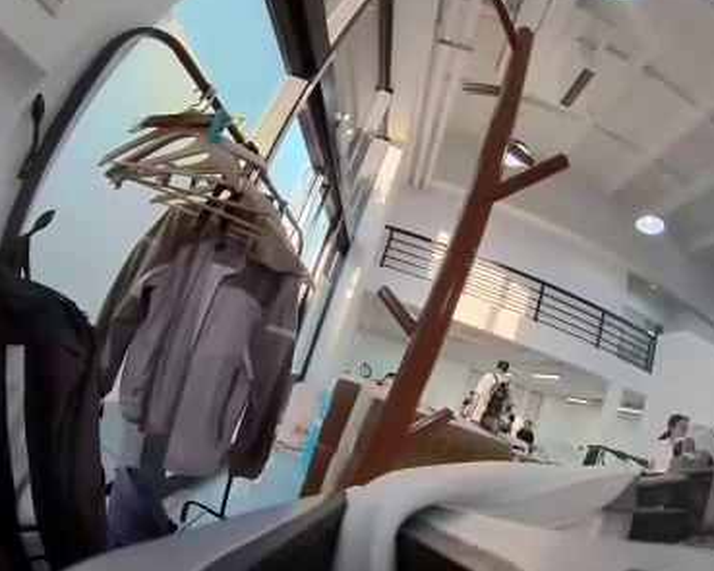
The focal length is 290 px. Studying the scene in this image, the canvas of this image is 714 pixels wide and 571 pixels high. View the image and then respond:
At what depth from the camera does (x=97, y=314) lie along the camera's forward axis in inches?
27.07

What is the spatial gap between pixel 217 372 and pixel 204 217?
0.424m

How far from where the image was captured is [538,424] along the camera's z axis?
15.077 feet

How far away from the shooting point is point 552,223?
5.521 meters

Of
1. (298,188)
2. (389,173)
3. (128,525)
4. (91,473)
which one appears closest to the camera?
(91,473)

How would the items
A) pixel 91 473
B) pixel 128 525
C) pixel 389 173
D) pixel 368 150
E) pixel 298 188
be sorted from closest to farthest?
pixel 91 473
pixel 128 525
pixel 298 188
pixel 368 150
pixel 389 173

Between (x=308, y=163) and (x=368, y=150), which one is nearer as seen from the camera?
(x=308, y=163)

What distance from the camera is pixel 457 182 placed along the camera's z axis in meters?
5.452

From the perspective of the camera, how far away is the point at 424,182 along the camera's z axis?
5812 mm

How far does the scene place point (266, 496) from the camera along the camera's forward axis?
1.621 metres

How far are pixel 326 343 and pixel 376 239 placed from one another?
1.680 meters

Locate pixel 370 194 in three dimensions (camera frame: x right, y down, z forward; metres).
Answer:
(0.204, -1.384, 4.466)

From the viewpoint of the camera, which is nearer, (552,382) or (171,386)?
(171,386)

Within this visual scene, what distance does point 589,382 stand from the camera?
4580 millimetres

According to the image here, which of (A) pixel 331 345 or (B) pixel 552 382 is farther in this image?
(B) pixel 552 382

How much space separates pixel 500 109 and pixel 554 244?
613.5 centimetres

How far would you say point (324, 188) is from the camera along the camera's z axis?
2471mm

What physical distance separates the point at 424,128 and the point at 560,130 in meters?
2.304

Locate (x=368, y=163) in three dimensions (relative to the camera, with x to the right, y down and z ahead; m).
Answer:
(0.170, -1.795, 4.278)

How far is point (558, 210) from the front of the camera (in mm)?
5311

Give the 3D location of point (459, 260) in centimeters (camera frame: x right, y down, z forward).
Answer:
(10.2, -2.7, 28.9)

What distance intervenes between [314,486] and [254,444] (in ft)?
0.972

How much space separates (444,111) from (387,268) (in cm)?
269.5
